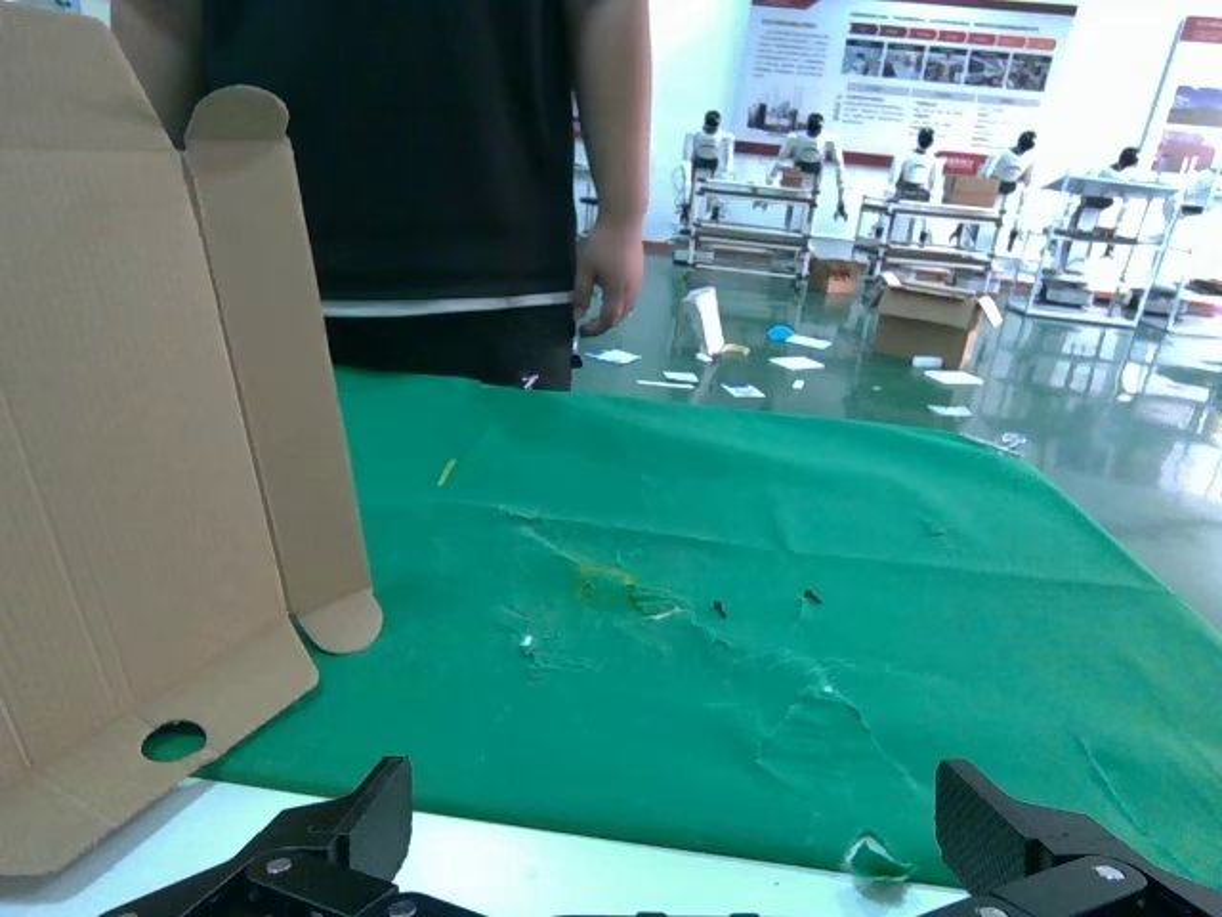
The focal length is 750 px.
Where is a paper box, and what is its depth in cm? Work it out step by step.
Location: (965, 190)
Edge pixels: (946, 188), (997, 194)
Apparent span = sqrt((997 - 946)^2 + (194 - 188)^2) = 51 px
True span ≈ 39.0 cm
Depth = focal length * true span / apparent span = 750 * 39.0 / 51 = 573.5 cm
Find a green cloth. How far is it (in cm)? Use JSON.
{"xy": [697, 629], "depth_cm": 43.9}
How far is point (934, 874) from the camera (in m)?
0.288
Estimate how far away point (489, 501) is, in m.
0.569
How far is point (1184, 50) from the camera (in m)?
5.305
